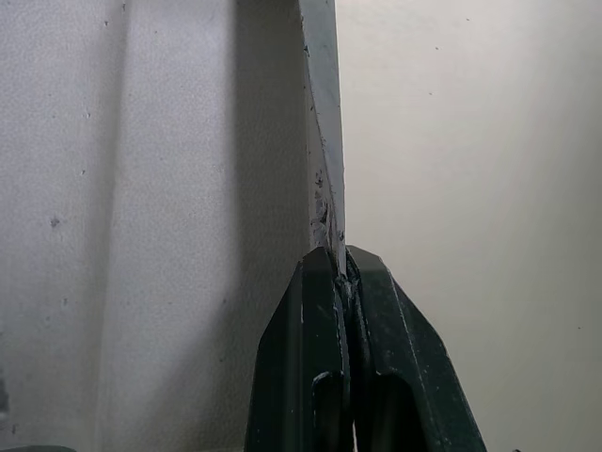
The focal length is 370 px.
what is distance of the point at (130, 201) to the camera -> Close to 12 centimetres.
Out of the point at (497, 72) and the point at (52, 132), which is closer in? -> Pretty sure it's the point at (52, 132).
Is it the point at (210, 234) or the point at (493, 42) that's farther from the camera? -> I'd go with the point at (493, 42).
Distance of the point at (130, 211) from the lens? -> 12 centimetres from the camera.
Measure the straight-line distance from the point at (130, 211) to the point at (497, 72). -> I get 14 centimetres.
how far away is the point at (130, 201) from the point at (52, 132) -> roughly 4 centimetres
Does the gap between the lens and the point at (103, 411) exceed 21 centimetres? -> No
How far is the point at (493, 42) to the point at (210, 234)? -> Roughly 13 centimetres.
